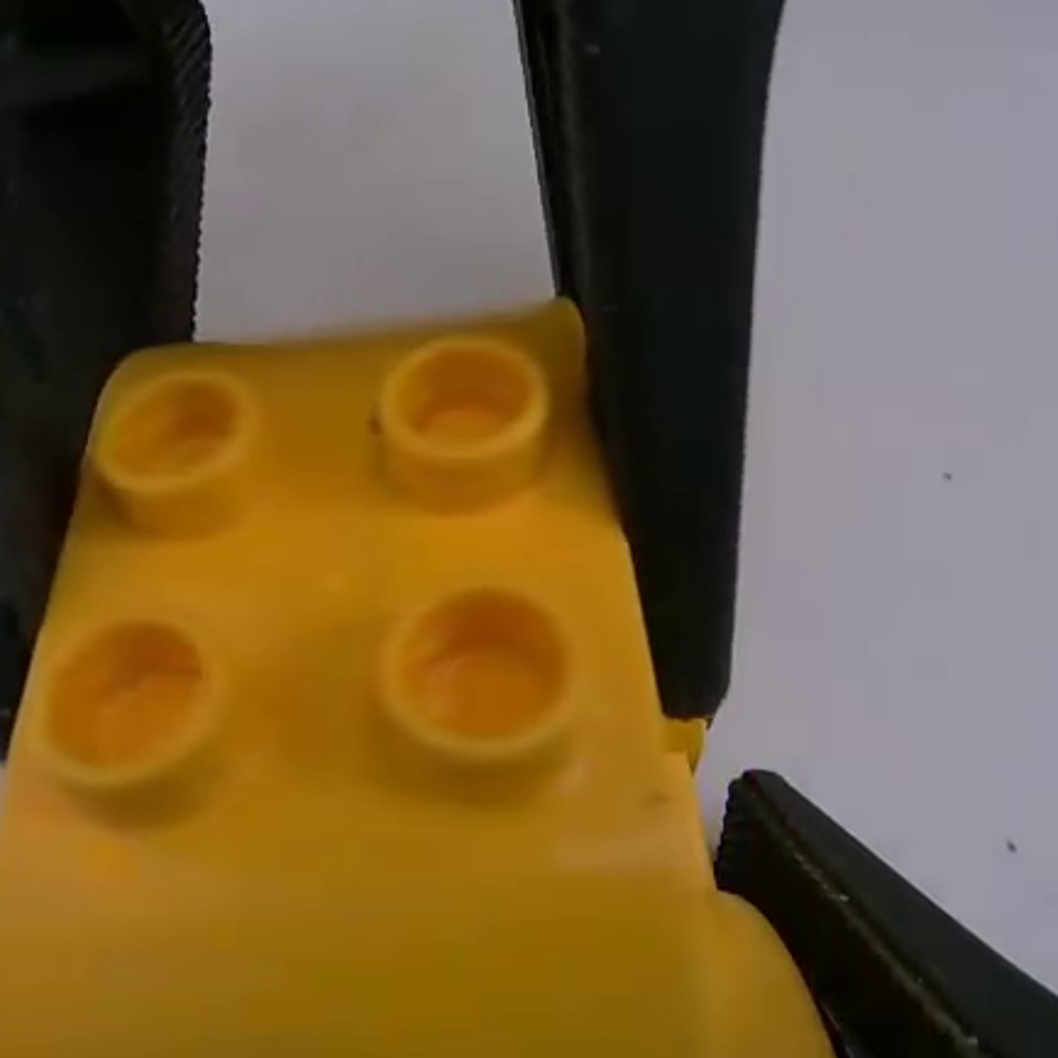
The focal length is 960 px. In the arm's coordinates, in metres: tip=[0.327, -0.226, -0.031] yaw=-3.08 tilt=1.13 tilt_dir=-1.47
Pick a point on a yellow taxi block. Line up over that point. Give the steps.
Yellow taxi block: pixel (348, 807)
Spot straight below the gripper: (426, 839)
Gap right in the picture ~ -0.001 m
Gap up in the picture ~ -0.015 m, after correcting for the viewing angle (in raw pixels, the point is above the landing spot)
Picture right, in the arm's axes = (cos(yaw), sin(yaw)) = (cos(-3.08), sin(-3.08)) = (-0.998, -0.062)
Picture up, in the arm's axes = (-sin(yaw), cos(yaw)) = (0.062, -0.998)
Move = gap right * picture right + gap up * picture up = -0.001 * (-0.998, -0.062) + (-0.015) * (0.062, -0.998) = (0.000, 0.015) m
Goal = tip + move = (0.327, -0.226) + (0.000, 0.015) = (0.327, -0.211) m
Length of the move = sqrt(0.000**2 + 0.015**2) = 0.015 m
Already lined up (within 0.02 m)? 0.015 < 0.02, so yes
